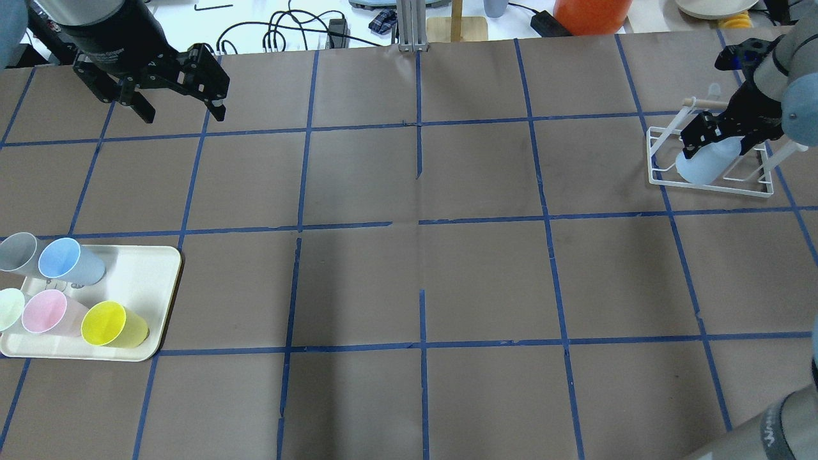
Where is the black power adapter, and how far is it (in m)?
(338, 36), 1.176 m
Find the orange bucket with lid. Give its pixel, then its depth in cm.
(581, 18), 110.0 cm
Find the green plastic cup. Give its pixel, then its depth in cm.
(12, 299), 80.3 cm
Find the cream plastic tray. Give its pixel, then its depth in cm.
(142, 278), 86.5 cm
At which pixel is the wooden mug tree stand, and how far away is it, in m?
(458, 27), 1.143 m
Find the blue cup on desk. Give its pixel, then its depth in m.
(493, 8), 1.180 m
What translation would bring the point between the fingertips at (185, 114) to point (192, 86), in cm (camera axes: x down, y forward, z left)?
-1.5, -6.3, -4.0
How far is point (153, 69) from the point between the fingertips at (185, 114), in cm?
9.4
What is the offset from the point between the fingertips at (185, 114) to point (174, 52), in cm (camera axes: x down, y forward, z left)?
-4.3, -9.1, -3.5
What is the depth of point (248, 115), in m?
1.022
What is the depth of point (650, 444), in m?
0.704
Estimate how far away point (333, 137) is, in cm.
98.2
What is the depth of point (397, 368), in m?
0.770
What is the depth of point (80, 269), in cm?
81.2
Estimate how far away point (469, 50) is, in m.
1.057
